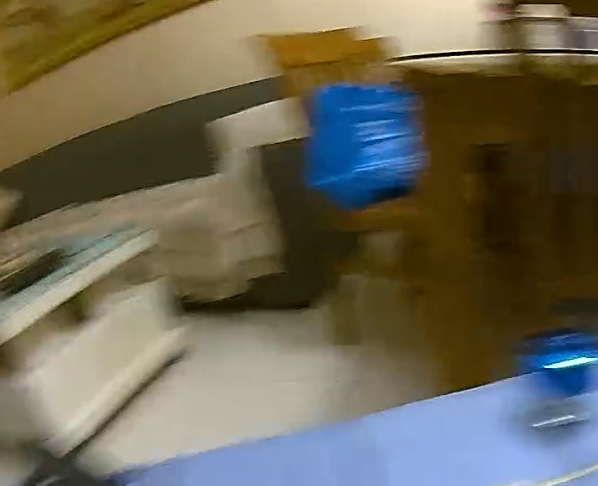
**Farther one, the surface at (309, 317) or the surface at (468, 386)?
[A] the surface at (468, 386) [B] the surface at (309, 317)**
[B]

**in the picture how much farther away the surface at (11, 44) is than the surface at (275, 203)
[A] 1.20 m [B] 1.97 m [C] 0.73 m**
[A]

**Distance from camera: which is greater, the surface at (147, 346) or the surface at (468, 136)?
[A] the surface at (468, 136) [B] the surface at (147, 346)**
[B]

